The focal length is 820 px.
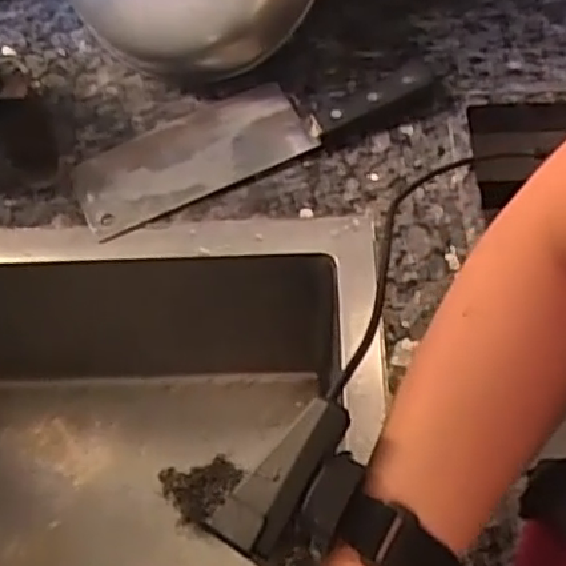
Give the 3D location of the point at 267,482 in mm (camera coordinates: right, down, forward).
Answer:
(-7, 84, 357)

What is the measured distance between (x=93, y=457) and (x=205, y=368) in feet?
0.389

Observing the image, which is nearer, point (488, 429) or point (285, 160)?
point (488, 429)

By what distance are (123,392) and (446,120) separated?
363 mm

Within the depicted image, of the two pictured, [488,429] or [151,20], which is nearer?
[488,429]

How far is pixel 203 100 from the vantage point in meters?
0.625

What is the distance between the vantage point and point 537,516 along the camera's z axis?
0.376 meters

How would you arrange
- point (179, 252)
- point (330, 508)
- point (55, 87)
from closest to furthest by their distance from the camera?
point (330, 508) → point (179, 252) → point (55, 87)

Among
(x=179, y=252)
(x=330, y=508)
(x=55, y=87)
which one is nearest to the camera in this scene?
(x=330, y=508)

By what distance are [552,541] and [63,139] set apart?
1.413 ft

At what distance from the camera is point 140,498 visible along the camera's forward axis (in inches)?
26.93

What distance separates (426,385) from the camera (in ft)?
1.187

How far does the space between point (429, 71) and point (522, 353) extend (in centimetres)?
31.9

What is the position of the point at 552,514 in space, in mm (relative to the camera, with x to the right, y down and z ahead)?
(117, 100, 365)

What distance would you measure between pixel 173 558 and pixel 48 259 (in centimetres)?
26.5

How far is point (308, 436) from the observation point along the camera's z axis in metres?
0.361

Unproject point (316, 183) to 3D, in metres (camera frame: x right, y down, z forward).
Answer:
(0.024, -0.072, 0.586)

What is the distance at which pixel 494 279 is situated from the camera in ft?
1.156

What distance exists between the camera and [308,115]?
0.604 m

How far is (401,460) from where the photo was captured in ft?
1.177

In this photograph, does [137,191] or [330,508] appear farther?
[137,191]

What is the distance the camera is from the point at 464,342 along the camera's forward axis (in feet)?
1.172

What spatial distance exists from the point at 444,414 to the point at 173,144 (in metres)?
0.324
